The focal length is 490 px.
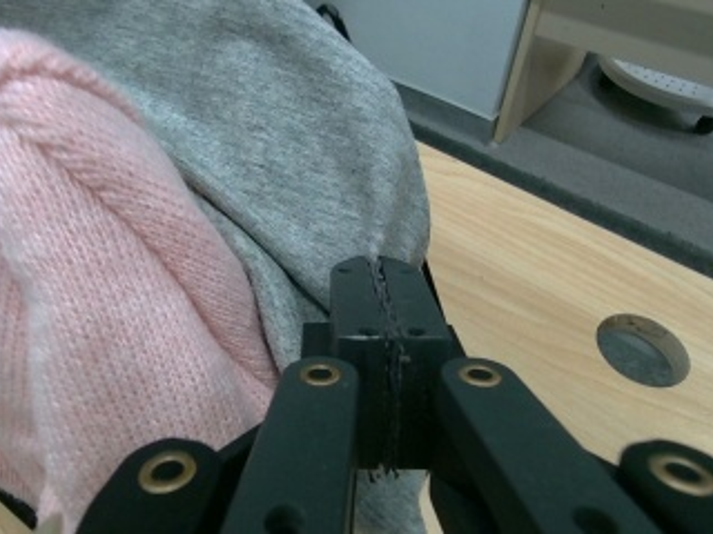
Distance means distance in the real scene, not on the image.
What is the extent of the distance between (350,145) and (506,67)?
4.317 ft

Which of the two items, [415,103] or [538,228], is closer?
[538,228]

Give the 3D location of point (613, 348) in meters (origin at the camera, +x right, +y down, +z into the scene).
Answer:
(0.148, 0.047, 0.287)

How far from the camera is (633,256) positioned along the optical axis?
336 millimetres

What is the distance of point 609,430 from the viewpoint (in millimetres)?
253

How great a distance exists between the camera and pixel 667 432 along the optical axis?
0.831 ft

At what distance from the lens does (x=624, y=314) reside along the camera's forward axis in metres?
0.304

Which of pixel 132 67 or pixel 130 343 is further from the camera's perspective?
pixel 132 67

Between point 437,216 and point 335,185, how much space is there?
22.8 cm

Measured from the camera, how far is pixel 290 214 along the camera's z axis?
0.435 feet

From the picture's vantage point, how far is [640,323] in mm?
300

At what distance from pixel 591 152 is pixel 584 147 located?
2.6 centimetres

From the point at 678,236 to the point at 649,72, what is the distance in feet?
2.059

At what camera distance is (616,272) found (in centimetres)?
32.7

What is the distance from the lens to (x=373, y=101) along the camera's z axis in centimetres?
14.8

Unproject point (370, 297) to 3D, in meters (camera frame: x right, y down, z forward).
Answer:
(0.003, 0.006, 0.096)

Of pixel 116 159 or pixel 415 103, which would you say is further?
pixel 415 103

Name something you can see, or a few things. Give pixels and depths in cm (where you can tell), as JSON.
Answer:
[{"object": "grey cloth", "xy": [295, 134], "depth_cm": 14.4}, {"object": "pink cloth", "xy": [27, 256]}]
